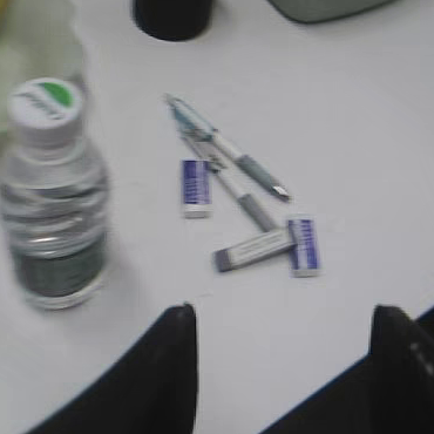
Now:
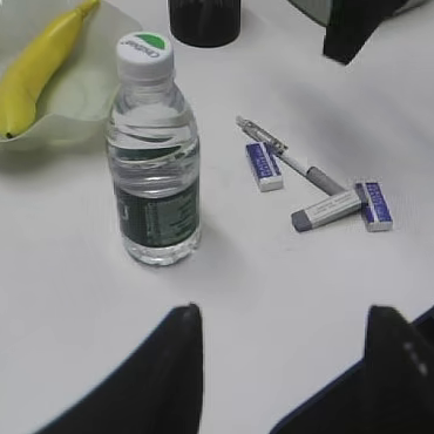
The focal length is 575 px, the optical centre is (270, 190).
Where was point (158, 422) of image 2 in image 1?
on the gripper
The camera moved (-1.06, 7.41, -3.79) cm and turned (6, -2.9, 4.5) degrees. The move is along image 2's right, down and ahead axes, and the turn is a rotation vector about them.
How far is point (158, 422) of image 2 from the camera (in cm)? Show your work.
In image 1: it moves with the camera, so can't triangulate
Depth ≈ 8.3 cm
